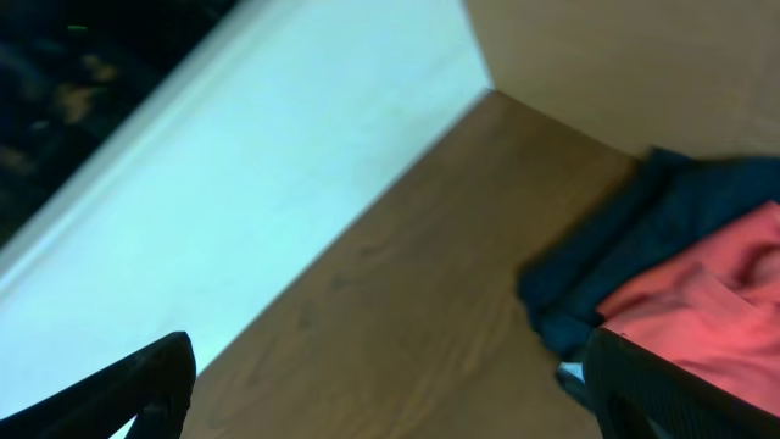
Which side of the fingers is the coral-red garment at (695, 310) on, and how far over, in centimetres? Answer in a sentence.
The lateral move that lines the hand up with the coral-red garment is 26.8 centimeters to the right.
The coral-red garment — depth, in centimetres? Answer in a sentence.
Looking through the camera, the coral-red garment is about 34.2 centimeters away.
